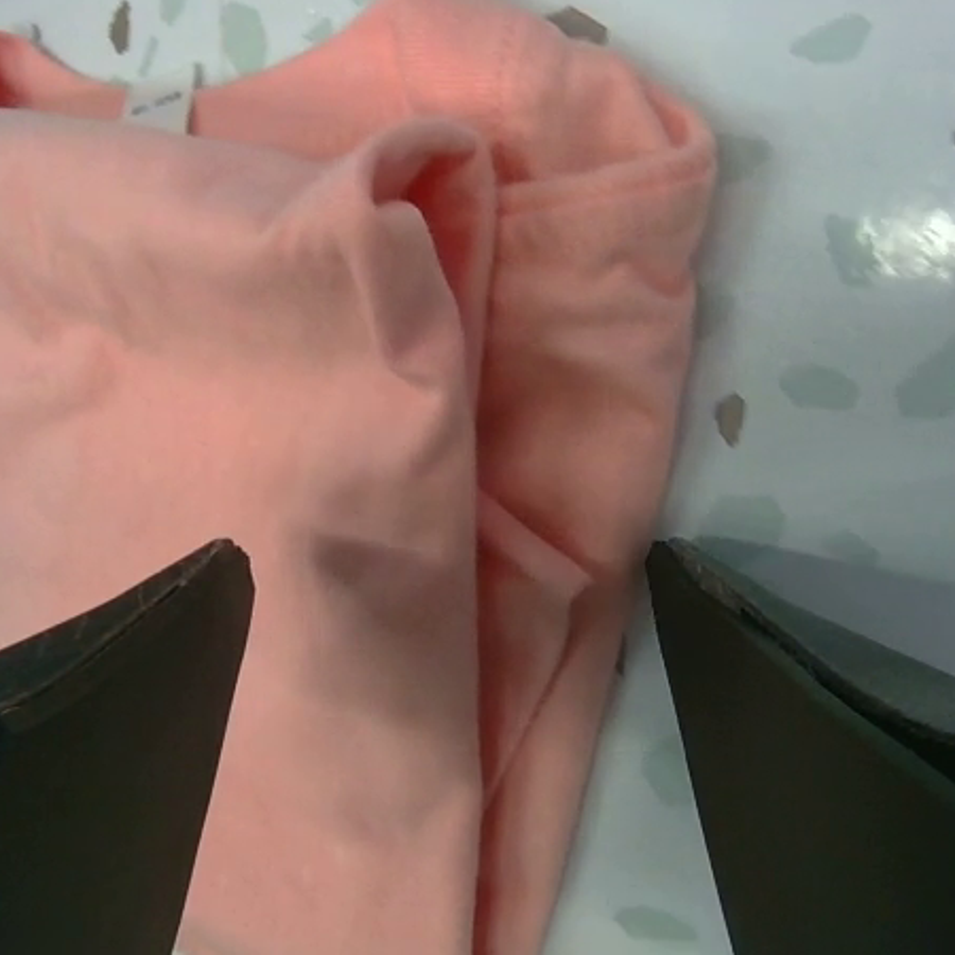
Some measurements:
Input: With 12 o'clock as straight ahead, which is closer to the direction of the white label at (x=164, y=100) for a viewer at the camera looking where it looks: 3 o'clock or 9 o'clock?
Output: 9 o'clock.
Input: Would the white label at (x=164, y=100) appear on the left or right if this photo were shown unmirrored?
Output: Left.
